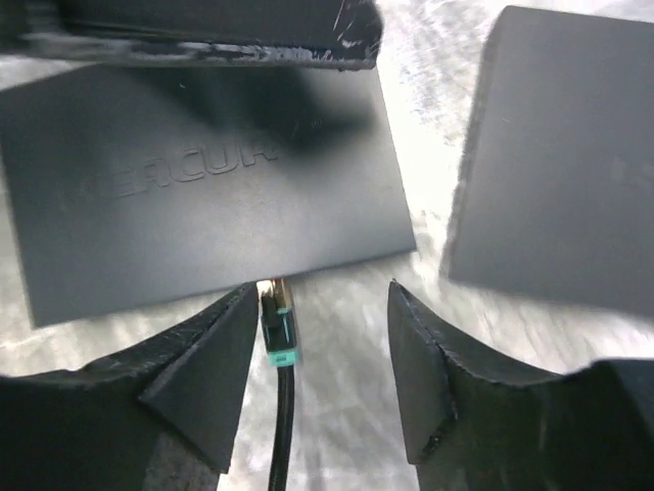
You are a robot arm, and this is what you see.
As far as I can tell, the surface at (544, 78) is 13.8 centimeters from the camera.
The estimated depth of the surface at (173, 412) from the camera is 7.5 centimeters.
The distance from the camera to the surface at (308, 100) is 14.8 centimeters.
Between the surface at (106, 65) and the surface at (194, 346), the greater distance from the camera belongs to the surface at (106, 65).
Seen from the camera, the surface at (507, 229) lies at a depth of 14.1 centimeters.
A string stretched from the surface at (194, 346) to the surface at (308, 100) would measure 9.9 centimeters.
The actual distance between the surface at (511, 108) and the surface at (173, 412) is close to 13.7 centimeters.
